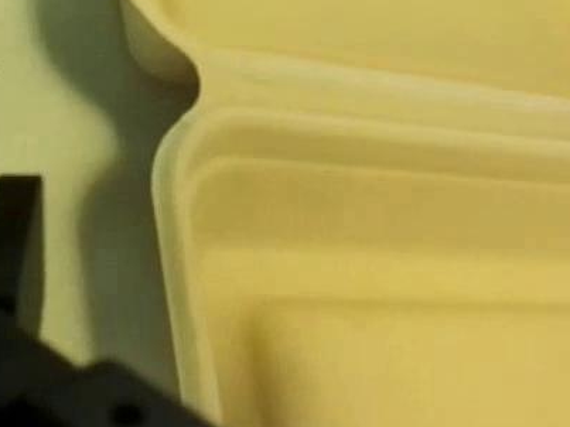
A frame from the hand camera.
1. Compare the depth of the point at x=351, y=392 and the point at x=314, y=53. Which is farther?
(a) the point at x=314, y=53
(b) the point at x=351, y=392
(a) the point at x=314, y=53
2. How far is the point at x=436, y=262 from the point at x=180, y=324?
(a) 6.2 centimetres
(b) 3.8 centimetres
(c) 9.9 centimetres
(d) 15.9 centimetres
(c) 9.9 centimetres
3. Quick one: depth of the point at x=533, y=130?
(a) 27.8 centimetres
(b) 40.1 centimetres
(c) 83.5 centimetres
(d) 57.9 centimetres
(a) 27.8 centimetres
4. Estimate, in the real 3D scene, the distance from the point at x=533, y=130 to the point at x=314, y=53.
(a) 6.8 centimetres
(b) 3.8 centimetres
(a) 6.8 centimetres
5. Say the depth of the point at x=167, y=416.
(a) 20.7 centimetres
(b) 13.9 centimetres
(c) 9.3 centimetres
(c) 9.3 centimetres
